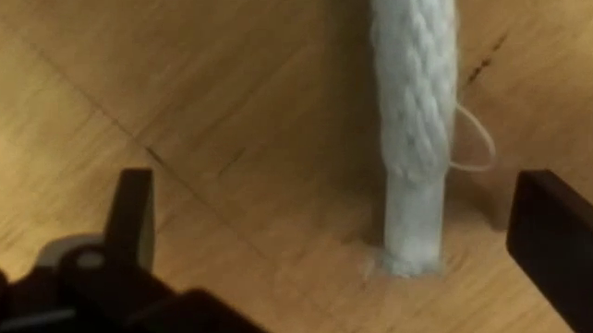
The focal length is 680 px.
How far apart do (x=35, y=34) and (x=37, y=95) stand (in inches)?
0.60

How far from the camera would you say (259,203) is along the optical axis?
172 millimetres

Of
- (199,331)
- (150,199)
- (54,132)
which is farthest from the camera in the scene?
(54,132)

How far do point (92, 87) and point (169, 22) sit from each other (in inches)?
0.99

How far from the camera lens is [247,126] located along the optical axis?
0.544 ft

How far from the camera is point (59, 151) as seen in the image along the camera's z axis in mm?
166

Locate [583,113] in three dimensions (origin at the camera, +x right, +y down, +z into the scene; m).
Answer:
(0.067, -0.013, 0.169)

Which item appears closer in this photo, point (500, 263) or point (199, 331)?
point (199, 331)

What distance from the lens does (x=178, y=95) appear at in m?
0.162

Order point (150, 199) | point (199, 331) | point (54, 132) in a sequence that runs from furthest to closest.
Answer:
point (54, 132) > point (150, 199) > point (199, 331)

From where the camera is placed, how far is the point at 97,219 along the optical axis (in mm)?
172

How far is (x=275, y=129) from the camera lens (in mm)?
166

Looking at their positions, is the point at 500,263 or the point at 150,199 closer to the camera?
the point at 150,199

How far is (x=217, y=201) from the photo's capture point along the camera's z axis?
6.77 inches

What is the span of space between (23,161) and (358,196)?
85mm

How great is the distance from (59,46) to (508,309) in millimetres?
131

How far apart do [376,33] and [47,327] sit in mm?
93

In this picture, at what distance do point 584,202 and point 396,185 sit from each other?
39 mm

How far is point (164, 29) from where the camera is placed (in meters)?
0.157

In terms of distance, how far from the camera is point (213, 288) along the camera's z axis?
0.180 meters

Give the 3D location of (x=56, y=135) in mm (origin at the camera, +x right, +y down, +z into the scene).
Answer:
(-60, -8, 164)

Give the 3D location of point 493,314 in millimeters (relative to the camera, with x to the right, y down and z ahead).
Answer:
(50, 38, 185)

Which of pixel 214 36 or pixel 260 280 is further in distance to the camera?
pixel 260 280
